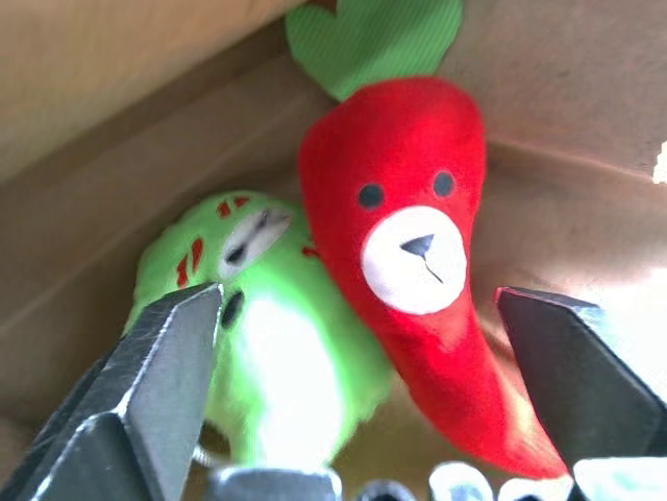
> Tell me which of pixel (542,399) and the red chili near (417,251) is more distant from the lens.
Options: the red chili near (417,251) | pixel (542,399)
the red chili near (417,251)
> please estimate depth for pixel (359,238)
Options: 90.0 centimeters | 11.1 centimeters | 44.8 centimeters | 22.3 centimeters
11.1 centimeters
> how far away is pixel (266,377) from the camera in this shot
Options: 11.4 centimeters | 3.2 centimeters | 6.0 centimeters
11.4 centimeters
